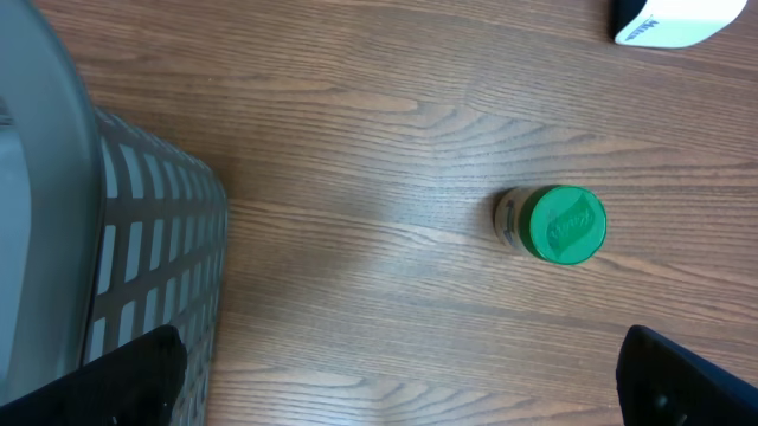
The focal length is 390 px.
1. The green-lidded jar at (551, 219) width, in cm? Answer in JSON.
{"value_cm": 6.0}
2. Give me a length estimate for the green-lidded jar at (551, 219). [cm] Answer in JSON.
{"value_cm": 9.5}
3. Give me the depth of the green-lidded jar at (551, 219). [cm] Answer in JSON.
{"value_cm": 30.8}
